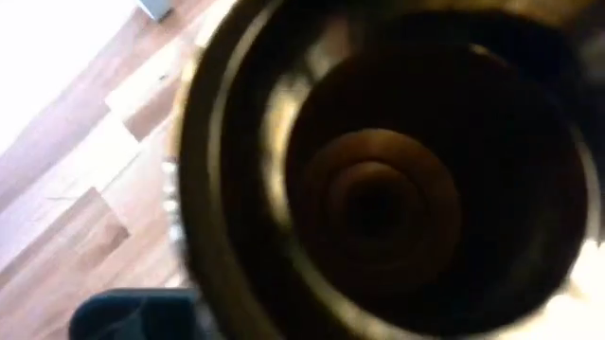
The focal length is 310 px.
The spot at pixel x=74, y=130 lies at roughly 21.0 cm from the camera.
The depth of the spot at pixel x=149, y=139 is 20.2 cm.
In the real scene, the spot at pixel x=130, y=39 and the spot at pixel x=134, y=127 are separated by 6.9 cm, point to point.
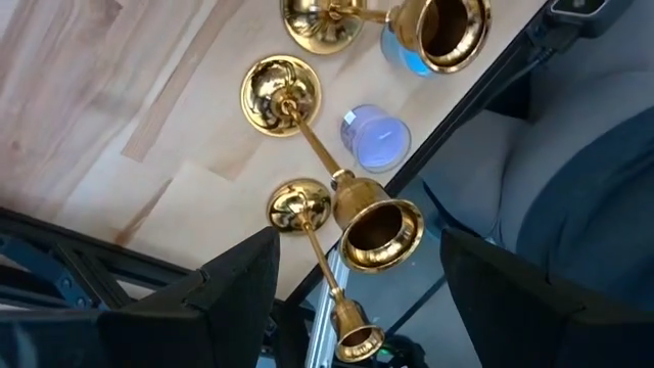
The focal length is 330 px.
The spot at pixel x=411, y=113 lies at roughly 32.7 cm from the camera.
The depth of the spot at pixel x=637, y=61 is 59.3 cm.
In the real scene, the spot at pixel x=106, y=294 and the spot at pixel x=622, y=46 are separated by 86.8 cm, point to point.
